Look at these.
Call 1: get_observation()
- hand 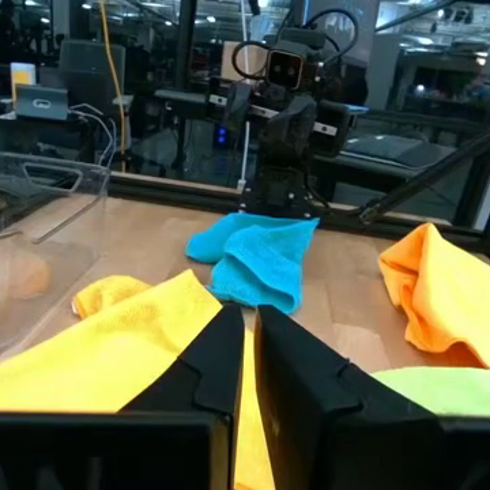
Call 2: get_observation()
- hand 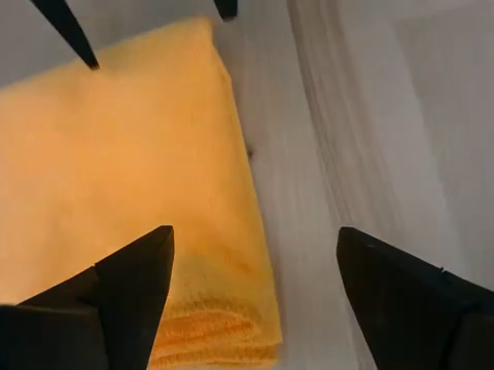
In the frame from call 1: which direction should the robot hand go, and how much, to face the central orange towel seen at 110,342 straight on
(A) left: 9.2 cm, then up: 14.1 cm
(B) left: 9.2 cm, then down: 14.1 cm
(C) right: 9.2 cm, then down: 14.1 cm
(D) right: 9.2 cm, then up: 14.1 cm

(B)

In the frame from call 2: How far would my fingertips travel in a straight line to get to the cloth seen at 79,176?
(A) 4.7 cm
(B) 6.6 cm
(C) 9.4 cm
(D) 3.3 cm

(C)

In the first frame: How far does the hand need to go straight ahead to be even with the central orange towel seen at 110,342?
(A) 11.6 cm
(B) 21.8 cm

(B)

